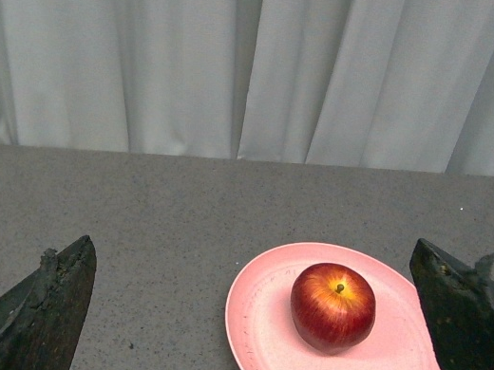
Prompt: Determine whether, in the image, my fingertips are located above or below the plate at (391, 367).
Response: above

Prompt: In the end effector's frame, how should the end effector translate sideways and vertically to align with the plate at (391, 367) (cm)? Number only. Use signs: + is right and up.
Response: +16.1, -27.1

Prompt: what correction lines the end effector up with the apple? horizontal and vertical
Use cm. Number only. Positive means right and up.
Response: +9.8, -20.0

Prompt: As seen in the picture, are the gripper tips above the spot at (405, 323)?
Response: yes

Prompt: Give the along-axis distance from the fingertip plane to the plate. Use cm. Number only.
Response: 14.5

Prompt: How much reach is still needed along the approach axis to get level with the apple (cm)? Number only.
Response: 16.8

